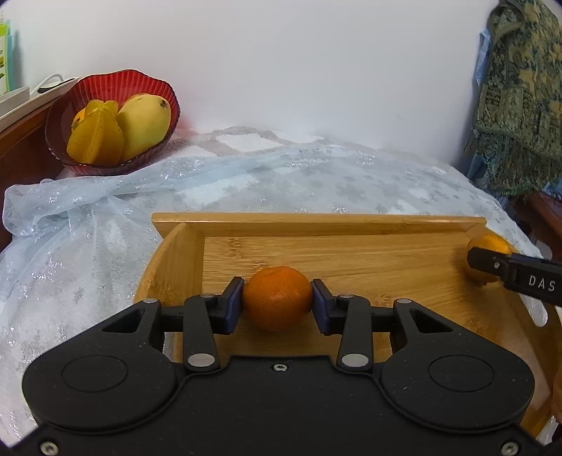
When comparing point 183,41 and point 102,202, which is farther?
point 183,41

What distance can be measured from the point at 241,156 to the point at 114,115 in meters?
0.173

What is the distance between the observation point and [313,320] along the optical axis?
6.30 inches

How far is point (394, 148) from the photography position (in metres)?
0.572

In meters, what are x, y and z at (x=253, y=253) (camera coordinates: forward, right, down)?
(0.199, -0.020, 0.025)

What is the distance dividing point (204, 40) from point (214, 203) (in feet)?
1.107

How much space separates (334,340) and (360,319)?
0.265 feet

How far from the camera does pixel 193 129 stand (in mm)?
470

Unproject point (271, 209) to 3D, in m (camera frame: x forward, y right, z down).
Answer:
(0.261, -0.008, -0.011)

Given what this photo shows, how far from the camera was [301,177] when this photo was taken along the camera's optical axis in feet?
1.073

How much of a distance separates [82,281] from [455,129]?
792mm

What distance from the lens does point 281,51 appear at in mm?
412

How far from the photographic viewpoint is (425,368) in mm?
51

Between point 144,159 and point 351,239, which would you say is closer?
point 351,239

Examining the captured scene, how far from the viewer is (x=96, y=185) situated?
22.1cm

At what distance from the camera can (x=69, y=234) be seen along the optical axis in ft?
0.626

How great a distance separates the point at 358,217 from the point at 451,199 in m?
0.244

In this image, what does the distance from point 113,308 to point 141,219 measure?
9.5 cm

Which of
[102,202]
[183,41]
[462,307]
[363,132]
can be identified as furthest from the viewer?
[363,132]

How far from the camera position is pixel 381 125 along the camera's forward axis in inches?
21.01

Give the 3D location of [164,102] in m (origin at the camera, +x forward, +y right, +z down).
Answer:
(0.289, -0.147, -0.151)

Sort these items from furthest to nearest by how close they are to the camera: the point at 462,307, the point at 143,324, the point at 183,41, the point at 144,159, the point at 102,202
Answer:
1. the point at 183,41
2. the point at 144,159
3. the point at 102,202
4. the point at 462,307
5. the point at 143,324

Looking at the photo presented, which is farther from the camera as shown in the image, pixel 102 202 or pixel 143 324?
pixel 102 202
